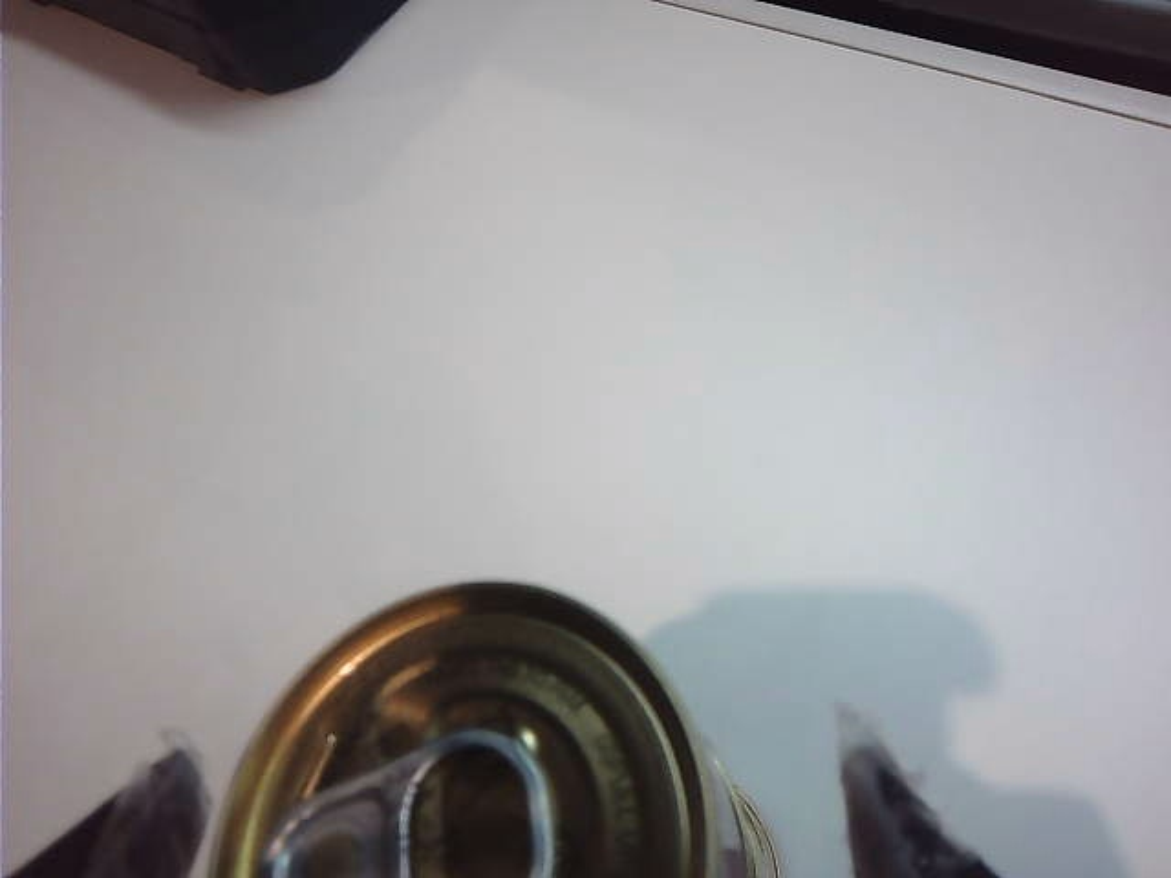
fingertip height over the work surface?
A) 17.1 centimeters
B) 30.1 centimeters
A
